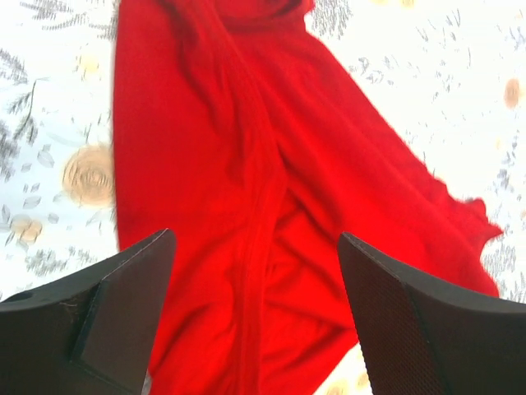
Query: How far are the pincers' tips from the red cloth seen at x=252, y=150? (Unit: metres)
Result: about 0.105 m
